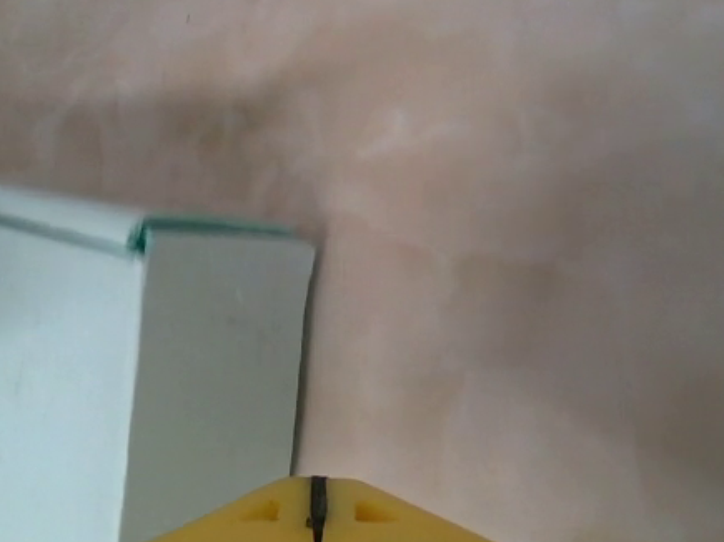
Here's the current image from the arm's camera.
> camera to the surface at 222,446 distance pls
Looks like 12.0 centimetres.
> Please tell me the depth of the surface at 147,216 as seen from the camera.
The depth is 10.4 centimetres.
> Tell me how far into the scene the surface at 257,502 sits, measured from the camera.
About 8.1 centimetres from the camera.
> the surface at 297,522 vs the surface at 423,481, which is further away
The surface at 423,481, it's more distant.
